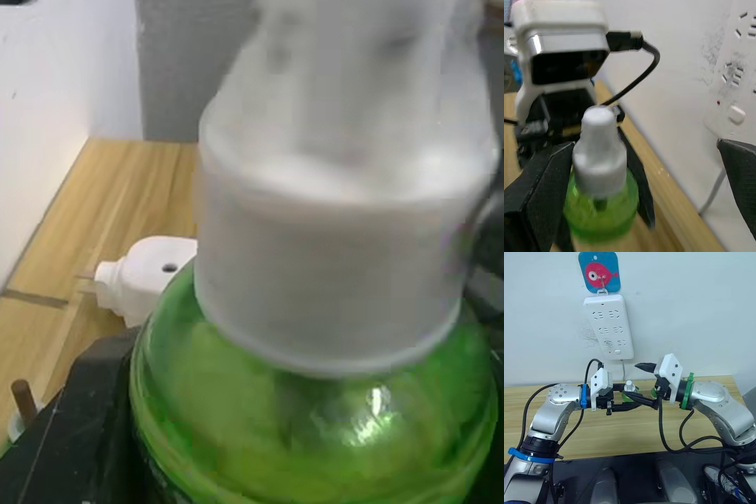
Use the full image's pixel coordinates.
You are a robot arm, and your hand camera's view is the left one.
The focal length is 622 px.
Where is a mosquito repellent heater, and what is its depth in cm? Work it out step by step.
Pixel: (152, 272)
Opposite edges: (109, 309), (164, 236)
Apparent size = √((164 - 109)² + (309 - 236)²) = 91 px
True size ≈ 5.7 cm
Distance from the camera = focal length × true size / apparent size = 622 × 5.7 / 91 = 39.0 cm
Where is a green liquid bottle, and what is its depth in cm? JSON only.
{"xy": [312, 455], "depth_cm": 5.8}
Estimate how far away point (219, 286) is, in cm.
5.8
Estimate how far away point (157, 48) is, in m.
0.768
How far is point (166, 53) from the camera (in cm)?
77.2
